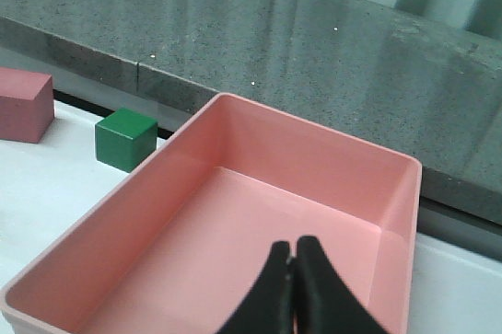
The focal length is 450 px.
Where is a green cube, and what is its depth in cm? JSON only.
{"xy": [125, 136], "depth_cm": 50.1}
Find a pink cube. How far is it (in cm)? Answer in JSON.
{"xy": [28, 114], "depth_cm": 50.8}
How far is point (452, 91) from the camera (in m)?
0.710
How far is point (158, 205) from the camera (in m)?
0.435
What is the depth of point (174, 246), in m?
0.444
